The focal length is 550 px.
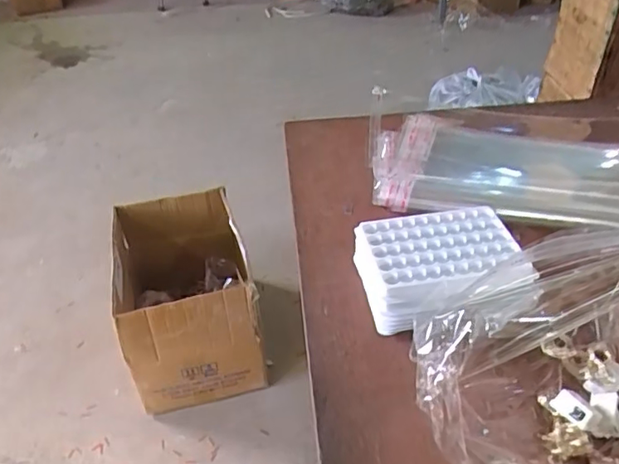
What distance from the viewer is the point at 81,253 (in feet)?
5.247

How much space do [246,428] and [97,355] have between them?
0.427 m

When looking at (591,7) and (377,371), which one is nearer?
(377,371)

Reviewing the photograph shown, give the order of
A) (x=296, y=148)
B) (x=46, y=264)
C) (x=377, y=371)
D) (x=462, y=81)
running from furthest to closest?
(x=462, y=81), (x=46, y=264), (x=296, y=148), (x=377, y=371)

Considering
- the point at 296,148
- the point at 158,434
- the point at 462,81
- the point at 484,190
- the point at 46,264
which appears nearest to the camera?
the point at 484,190

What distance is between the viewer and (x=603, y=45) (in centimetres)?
123.5

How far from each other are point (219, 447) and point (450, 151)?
2.678 feet

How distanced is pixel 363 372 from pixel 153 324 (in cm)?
71.7

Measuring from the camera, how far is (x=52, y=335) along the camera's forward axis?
1386mm

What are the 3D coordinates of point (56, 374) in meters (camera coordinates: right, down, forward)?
(-0.597, 0.338, 1.297)

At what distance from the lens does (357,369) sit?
1.374 ft

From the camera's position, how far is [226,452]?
3.671 feet

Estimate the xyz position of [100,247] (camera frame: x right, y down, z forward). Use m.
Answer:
(-0.603, 0.044, 1.587)

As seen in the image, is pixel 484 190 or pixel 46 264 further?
pixel 46 264

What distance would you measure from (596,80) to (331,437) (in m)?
1.229

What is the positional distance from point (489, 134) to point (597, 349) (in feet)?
1.092

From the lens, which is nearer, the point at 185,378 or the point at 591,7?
the point at 185,378

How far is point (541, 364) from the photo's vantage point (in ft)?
1.320

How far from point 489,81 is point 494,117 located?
125.9cm

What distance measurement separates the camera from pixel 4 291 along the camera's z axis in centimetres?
151.8

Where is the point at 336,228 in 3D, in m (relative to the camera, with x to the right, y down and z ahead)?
(0.027, -0.004, 0.543)

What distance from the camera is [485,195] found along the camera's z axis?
0.539 meters

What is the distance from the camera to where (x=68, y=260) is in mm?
1590
